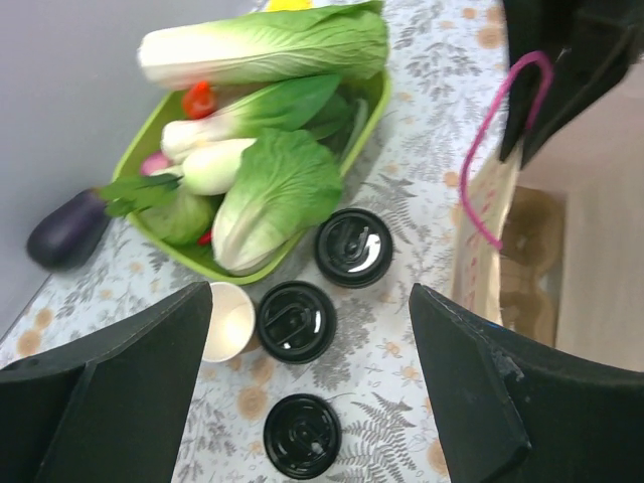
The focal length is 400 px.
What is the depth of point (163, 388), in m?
0.104
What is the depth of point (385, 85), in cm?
49.1
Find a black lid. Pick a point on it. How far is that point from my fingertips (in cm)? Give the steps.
Where the fingertips would meet: at (310, 293), depth ≈ 14.9 cm
Black lid: at (303, 430), depth ≈ 46.0 cm
Forward = object depth − fingertip depth = 46.0 − 14.9 = 31.1 cm
Right of the fingertips ≈ -1.1 cm
Down from the fingertips ≈ 19.9 cm
Distance = √(forward² + right² + down²) = √(31.1² + (-1.1)² + 19.9²) = 36.9 cm
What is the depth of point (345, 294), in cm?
51.1
